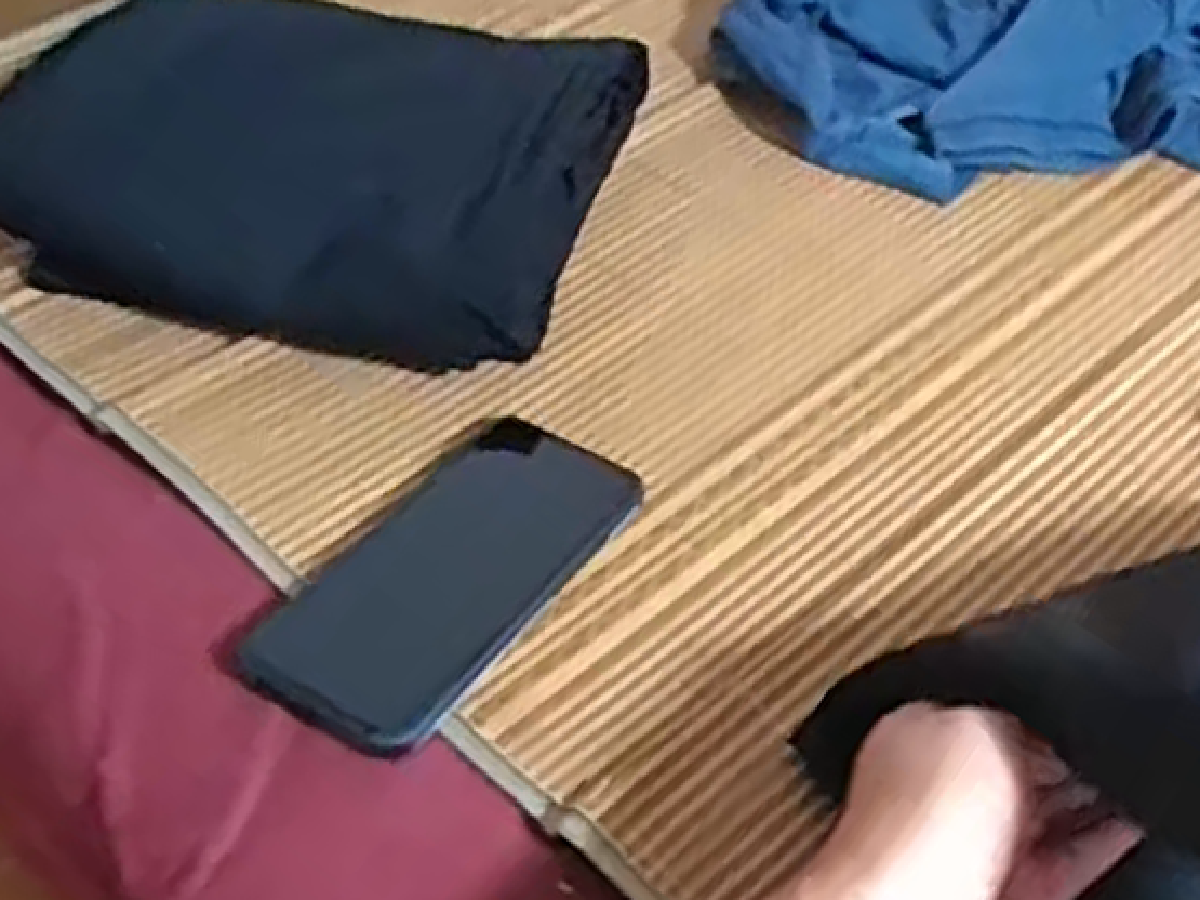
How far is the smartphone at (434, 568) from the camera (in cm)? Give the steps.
Opposite edges: (302, 719), (575, 446)
Actual size parallel to the image plane ≈ 15.1 cm
Size in pixels = √((575 - 302)² + (719 - 446)²) = 386 px
Focal length ≈ 1500 px
Depth = focal length · actual size / size in pixels = 1500 · 15.1 / 386 = 58.7 cm
